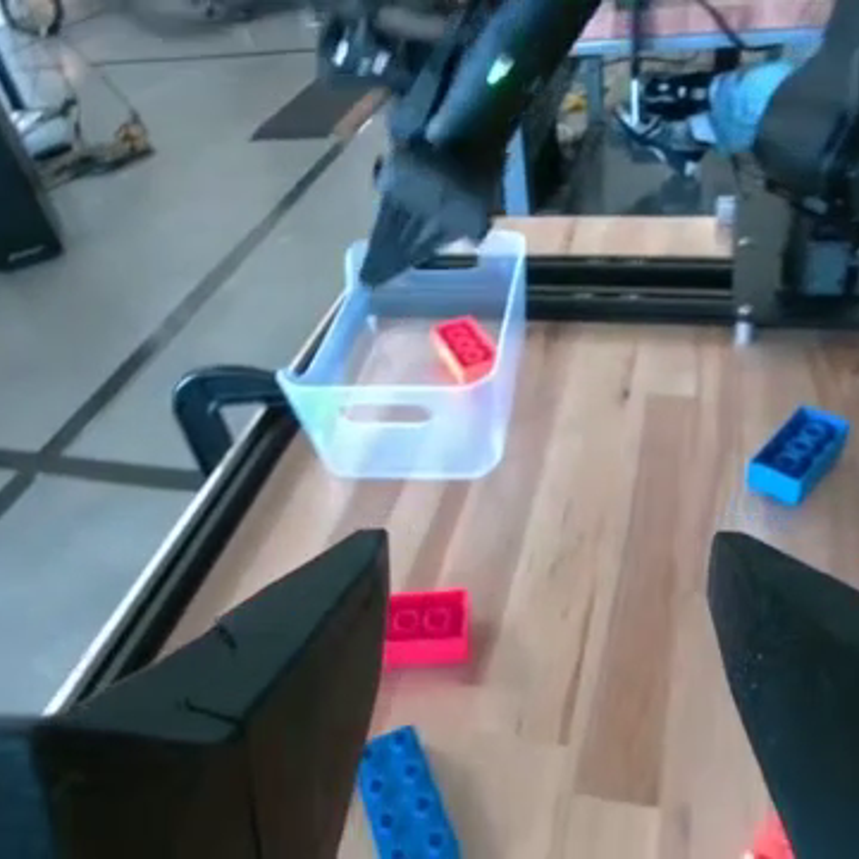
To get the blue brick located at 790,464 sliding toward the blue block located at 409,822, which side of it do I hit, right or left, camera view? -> Right.
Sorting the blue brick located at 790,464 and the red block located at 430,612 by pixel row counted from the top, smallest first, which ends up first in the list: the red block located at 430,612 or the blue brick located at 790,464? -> The blue brick.
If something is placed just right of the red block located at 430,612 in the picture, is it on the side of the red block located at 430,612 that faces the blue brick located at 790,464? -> Yes.
